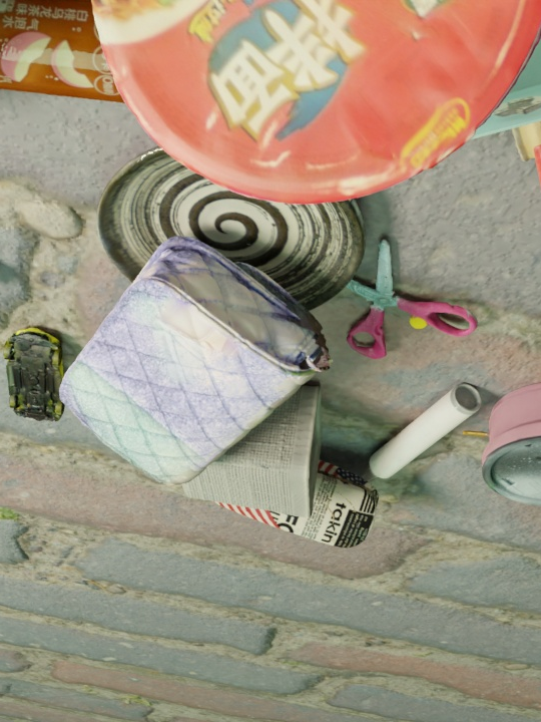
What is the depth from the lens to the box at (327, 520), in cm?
86.7
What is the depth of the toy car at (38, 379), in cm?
79.0
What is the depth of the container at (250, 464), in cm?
79.0
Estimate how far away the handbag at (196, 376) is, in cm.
65.6
